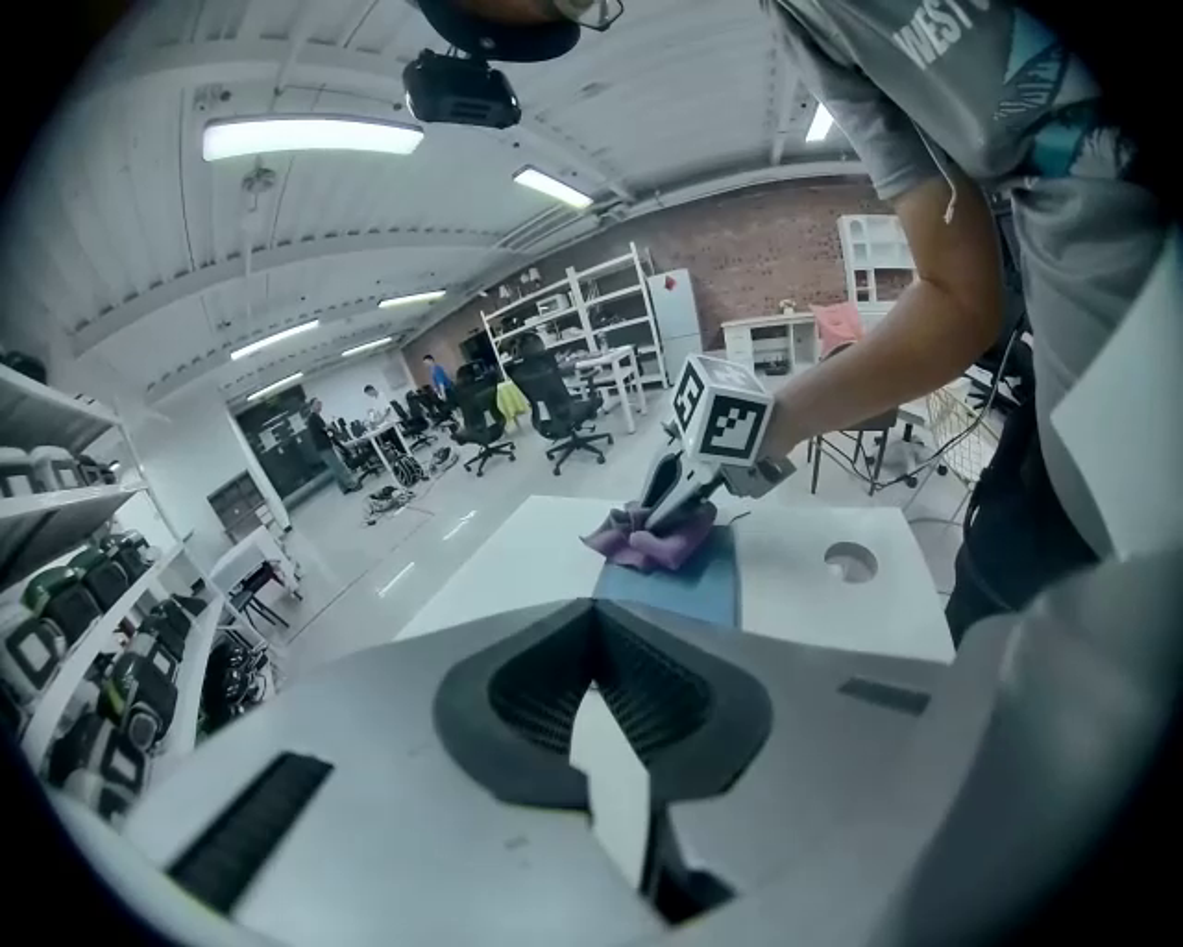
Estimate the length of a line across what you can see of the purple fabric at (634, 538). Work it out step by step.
Actual size ≈ 14.2 cm
Endpoints: (583, 538), (705, 538)
Apparent size = 705 − 583 = 122 px
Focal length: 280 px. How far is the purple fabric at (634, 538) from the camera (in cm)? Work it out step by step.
Depth = focal length × actual size ÷ apparent size = 280 × 14.2 ÷ 122 = 32.6 cm
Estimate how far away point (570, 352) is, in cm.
438.5
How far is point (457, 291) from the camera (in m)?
4.65
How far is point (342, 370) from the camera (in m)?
4.47
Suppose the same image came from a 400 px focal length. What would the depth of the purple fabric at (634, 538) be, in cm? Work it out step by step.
Depth = focal length × actual size ÷ apparent size = 400 × 14.2 ÷ 122 = 46.6 cm
